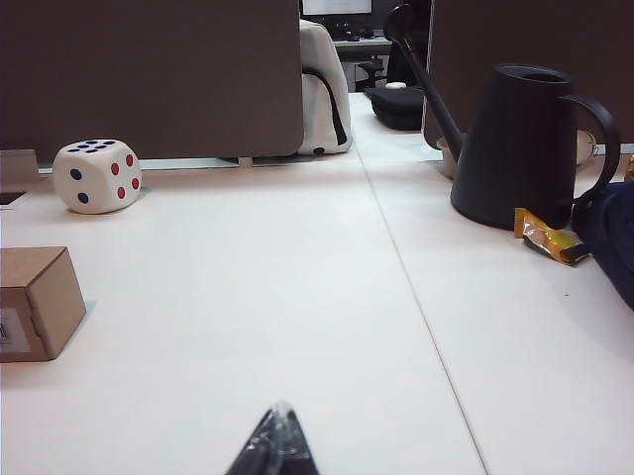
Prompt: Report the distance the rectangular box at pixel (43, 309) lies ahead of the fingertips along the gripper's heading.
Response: 19.2 cm.

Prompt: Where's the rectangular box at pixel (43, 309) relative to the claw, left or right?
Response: Left.

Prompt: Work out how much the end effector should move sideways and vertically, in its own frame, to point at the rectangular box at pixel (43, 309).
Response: Left 20.3 cm; down 14.1 cm.

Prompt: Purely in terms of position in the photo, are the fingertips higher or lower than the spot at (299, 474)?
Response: Higher.

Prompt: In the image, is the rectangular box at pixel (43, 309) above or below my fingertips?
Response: Above.

